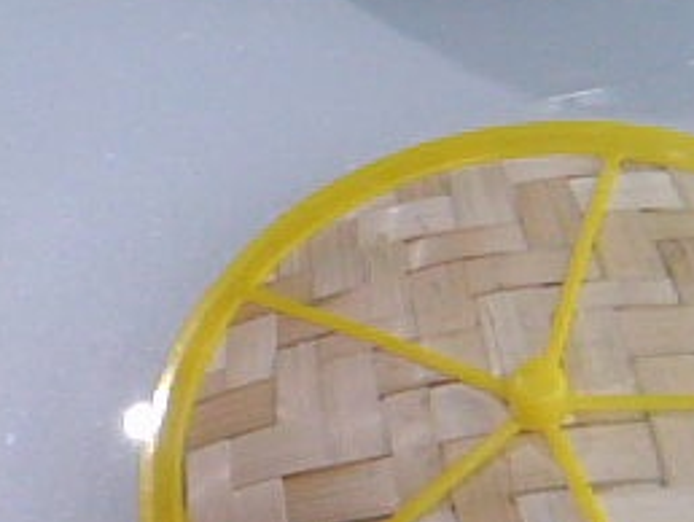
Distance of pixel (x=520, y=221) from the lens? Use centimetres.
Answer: 39.1 cm
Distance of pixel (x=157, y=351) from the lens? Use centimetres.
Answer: 41.7 cm
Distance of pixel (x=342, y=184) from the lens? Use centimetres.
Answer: 41.9 cm
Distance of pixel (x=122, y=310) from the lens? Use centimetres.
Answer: 42.7 cm
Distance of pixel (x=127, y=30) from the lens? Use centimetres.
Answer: 49.9 cm
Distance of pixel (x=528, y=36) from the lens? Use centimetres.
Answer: 46.9 cm
